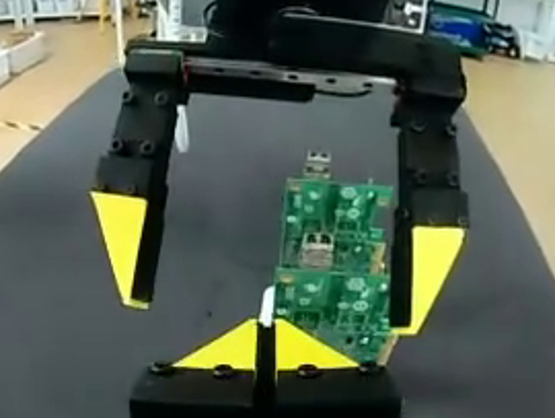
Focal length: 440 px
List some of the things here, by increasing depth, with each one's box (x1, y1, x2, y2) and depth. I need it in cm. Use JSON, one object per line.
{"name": "green circuit board", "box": [275, 152, 393, 362], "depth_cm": 19.7}
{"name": "white storage bin", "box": [6, 33, 47, 74], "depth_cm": 294.9}

